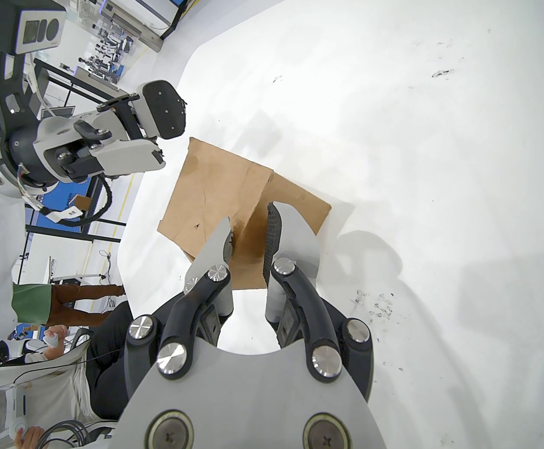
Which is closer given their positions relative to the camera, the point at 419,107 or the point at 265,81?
the point at 419,107

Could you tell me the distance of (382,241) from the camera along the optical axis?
0.141 meters

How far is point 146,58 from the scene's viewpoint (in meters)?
3.120

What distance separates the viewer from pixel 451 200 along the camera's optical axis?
12.1 centimetres

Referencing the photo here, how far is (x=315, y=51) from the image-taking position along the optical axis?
0.214 m

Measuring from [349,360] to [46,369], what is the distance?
1.353 m

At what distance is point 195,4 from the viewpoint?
2.380 m

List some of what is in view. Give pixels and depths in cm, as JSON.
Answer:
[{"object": "carton", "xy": [214, 189], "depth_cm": 14.1}]

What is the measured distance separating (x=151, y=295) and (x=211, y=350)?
1.190ft

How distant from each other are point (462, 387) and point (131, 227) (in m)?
0.615

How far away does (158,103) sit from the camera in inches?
7.86

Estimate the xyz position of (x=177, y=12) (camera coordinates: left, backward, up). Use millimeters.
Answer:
(1355, -2595, 3050)

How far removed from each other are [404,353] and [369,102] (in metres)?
0.179

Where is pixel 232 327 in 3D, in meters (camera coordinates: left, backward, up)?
(0.043, -0.213, -0.106)

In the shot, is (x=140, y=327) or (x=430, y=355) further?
(x=430, y=355)

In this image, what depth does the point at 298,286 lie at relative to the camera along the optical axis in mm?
81

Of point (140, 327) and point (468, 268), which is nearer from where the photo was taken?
point (140, 327)

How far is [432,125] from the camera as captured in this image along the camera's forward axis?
5.24 inches
